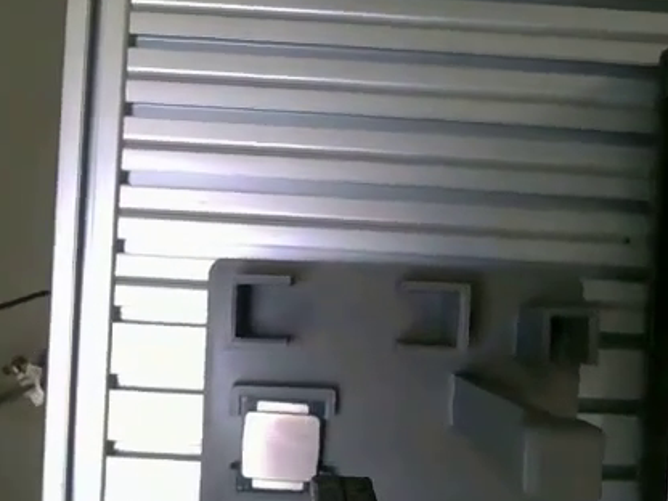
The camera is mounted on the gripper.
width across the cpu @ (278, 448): 4.3 centimetres
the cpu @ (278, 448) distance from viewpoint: 35.2 centimetres
